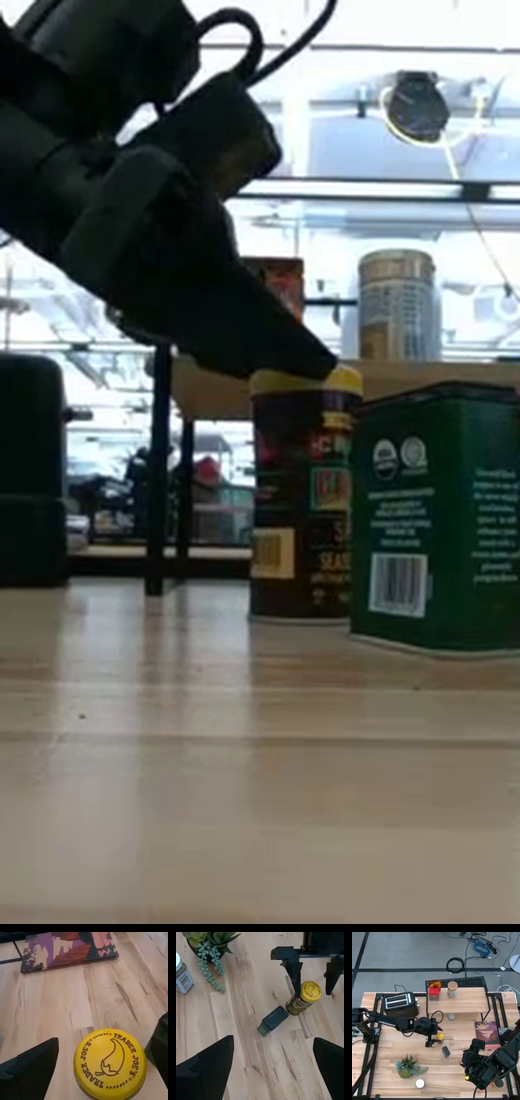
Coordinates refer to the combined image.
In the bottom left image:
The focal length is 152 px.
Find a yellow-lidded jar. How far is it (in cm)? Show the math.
Position in the image: (109, 1063)
Opposite edges: (73, 1064), (146, 1064)
Apparent size = 146 − 73 = 73 px
True size ≈ 4.5 cm
Distance = focal length × true size / apparent size = 152 × 4.5 / 73 = 9.4 cm
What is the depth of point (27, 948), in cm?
37.2
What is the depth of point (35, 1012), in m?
0.26
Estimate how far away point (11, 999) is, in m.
0.29
